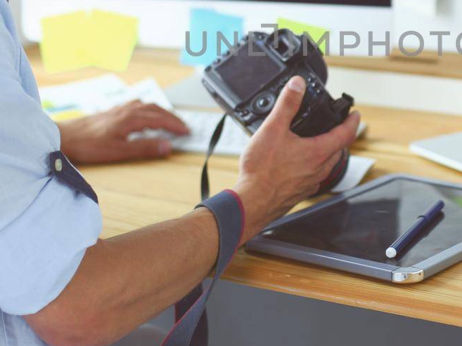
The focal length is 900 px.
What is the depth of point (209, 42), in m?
1.358
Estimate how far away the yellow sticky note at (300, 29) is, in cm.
131.3
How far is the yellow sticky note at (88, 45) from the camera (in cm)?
139.7
